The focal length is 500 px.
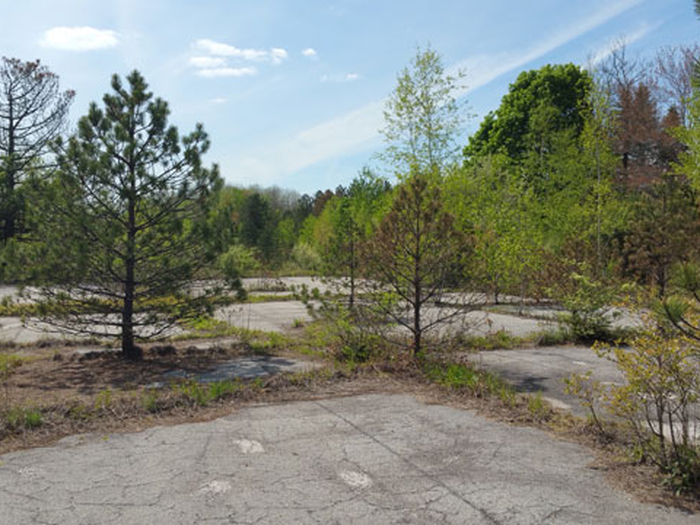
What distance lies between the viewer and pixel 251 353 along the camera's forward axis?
8.32 meters

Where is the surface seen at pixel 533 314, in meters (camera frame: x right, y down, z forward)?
(4.96, 1.40, 13.50)

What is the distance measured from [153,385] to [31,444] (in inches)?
73.9

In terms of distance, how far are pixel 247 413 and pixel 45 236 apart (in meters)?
4.18

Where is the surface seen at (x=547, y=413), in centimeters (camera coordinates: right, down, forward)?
(197, 151, 498)

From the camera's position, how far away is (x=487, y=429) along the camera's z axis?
4656 millimetres

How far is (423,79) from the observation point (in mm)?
12690

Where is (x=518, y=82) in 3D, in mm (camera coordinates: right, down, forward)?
(9582, -10252, 28355)

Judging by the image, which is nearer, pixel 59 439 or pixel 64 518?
pixel 64 518

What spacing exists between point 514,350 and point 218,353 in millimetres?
5143

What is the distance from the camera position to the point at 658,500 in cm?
325

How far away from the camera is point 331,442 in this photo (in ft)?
14.1

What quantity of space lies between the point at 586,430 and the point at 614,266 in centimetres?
1167

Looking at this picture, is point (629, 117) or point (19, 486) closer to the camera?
point (19, 486)

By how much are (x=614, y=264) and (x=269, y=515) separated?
1445cm

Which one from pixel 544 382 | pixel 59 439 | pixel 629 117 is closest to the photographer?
pixel 59 439

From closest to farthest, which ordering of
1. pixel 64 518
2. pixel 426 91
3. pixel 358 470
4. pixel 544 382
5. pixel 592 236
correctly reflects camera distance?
pixel 64 518 < pixel 358 470 < pixel 544 382 < pixel 426 91 < pixel 592 236

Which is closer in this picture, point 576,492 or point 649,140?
point 576,492

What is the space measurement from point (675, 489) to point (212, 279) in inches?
243

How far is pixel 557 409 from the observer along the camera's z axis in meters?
5.25

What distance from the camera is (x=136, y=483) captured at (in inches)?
138

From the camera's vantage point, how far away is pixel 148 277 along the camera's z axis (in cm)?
740

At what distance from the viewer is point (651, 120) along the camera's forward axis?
26617mm
